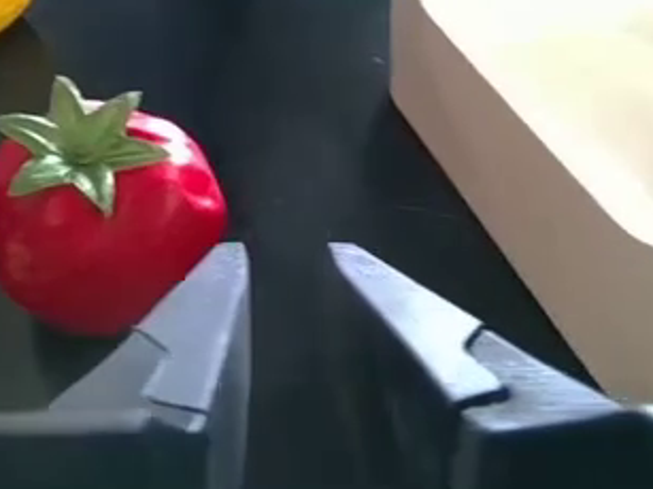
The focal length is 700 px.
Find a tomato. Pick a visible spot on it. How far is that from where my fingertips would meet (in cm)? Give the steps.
Where the fingertips would meet: at (301, 273), depth ≈ 10.9 cm
Tomato: at (103, 213), depth ≈ 17.4 cm
Ahead = object depth − fingertip depth = 17.4 − 10.9 = 6.5 cm
Right of the fingertips ≈ -4.3 cm
Down from the fingertips ≈ -0.4 cm
Total distance = √(ahead² + right² + down²) = √(6.5² + (-4.3)² + (-0.4)²) = 7.8 cm
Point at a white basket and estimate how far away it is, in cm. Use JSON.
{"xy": [647, 49], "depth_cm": 29.8}
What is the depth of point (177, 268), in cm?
18.7
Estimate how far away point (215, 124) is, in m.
0.282
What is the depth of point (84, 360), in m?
0.210
